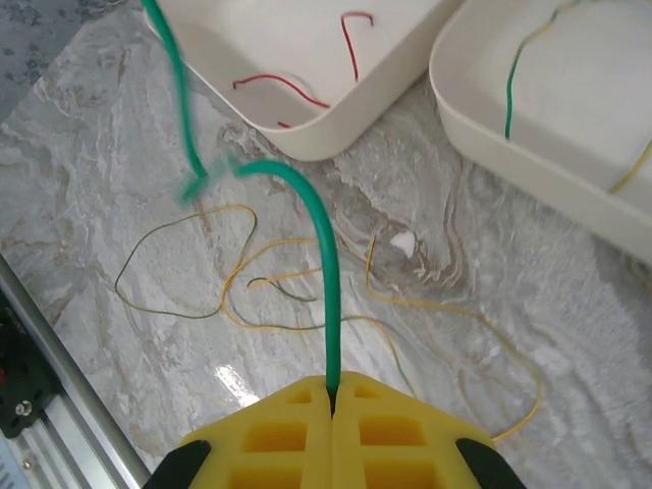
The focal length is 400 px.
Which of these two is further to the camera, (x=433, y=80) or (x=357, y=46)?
(x=357, y=46)

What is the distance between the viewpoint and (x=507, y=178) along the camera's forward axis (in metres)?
0.289

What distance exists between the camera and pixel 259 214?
0.371m

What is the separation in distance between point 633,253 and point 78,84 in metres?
0.601

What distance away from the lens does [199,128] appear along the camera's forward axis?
16.45 inches

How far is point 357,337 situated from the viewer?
317 mm

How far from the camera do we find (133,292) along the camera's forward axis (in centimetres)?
39.3

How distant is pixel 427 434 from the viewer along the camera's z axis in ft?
0.212

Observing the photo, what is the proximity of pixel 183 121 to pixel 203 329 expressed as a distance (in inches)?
8.78

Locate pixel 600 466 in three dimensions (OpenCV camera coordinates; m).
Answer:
(0.174, 0.141, 0.251)

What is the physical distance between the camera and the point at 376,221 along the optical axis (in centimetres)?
33.5

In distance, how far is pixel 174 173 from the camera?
41.3cm

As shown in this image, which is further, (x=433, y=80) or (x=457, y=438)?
(x=433, y=80)

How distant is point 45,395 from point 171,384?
0.464ft

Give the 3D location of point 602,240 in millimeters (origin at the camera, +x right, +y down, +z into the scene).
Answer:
(197, -3, 281)

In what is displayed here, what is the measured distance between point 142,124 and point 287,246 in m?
0.238

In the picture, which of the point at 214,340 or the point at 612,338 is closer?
the point at 612,338

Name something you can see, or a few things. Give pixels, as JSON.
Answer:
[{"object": "long green cable", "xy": [326, 275]}]
